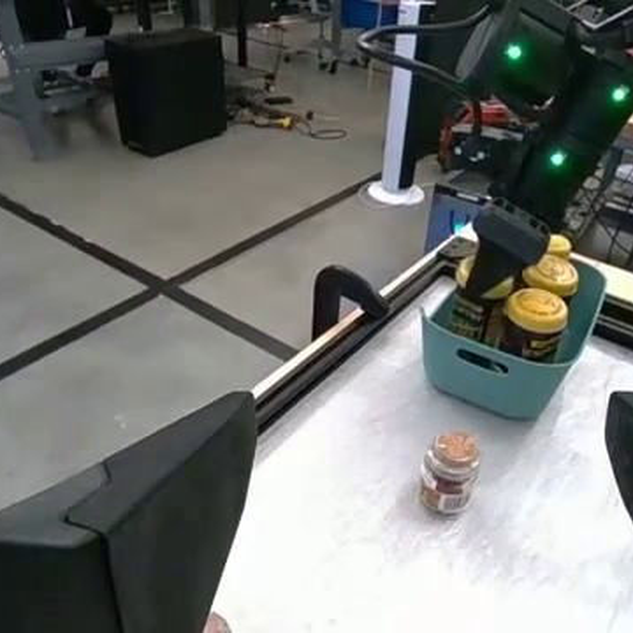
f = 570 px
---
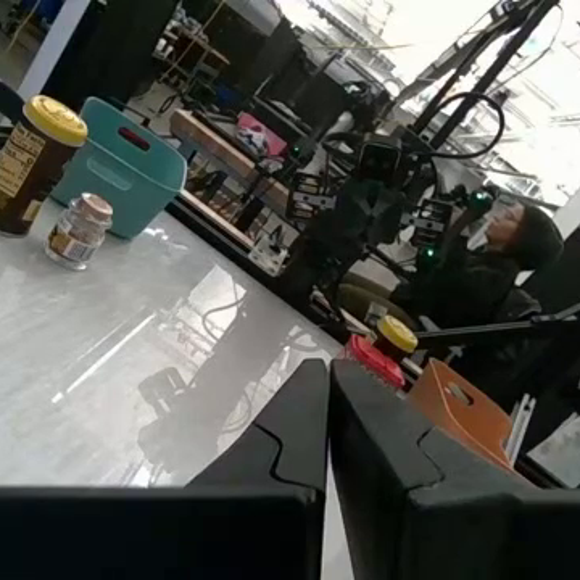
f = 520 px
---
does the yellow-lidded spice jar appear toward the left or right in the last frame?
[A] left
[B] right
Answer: A
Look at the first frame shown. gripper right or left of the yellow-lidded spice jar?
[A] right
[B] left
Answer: B
